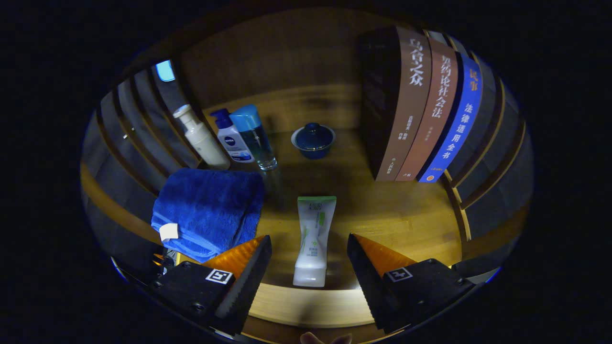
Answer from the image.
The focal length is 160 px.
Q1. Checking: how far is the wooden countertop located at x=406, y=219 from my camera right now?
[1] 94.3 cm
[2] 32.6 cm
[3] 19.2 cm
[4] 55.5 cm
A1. [3]

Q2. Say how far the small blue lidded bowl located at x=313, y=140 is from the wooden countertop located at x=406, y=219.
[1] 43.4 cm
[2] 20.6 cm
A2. [2]

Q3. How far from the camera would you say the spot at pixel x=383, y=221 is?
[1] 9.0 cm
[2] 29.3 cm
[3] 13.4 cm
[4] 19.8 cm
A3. [4]

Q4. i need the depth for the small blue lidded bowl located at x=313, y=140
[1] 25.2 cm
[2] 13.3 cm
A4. [1]

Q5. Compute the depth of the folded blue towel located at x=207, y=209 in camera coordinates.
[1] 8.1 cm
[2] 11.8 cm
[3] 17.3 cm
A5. [3]

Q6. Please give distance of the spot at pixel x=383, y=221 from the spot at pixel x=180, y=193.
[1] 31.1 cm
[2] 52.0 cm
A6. [1]

